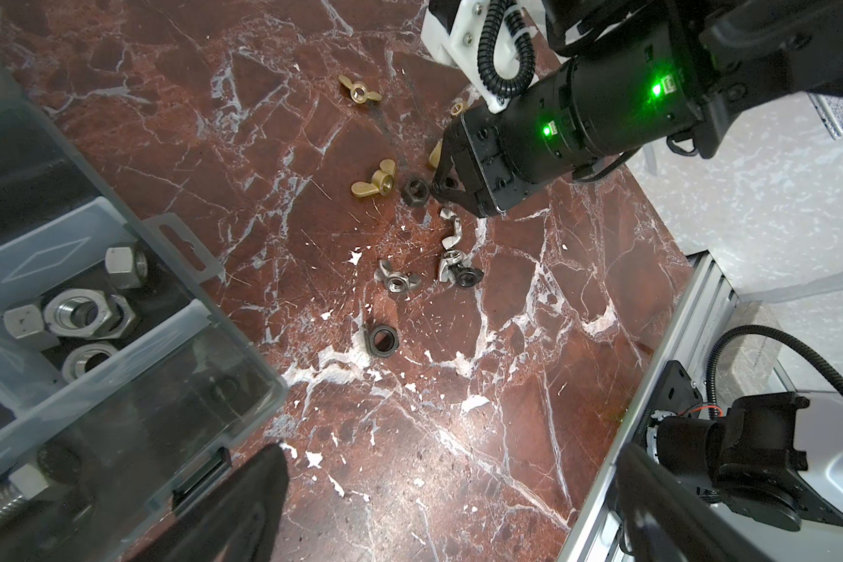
the brass wing nut near 361,93 left-right relation to gripper: Left
the brass wing nut near 361,93 camera depth: 30.1 cm
forward gap from the gripper tips along the gripper's axis to the black nut near 416,192: 24.9 cm
sideways offset of the black nut near 416,192 from fingertips: 3.3 cm to the left
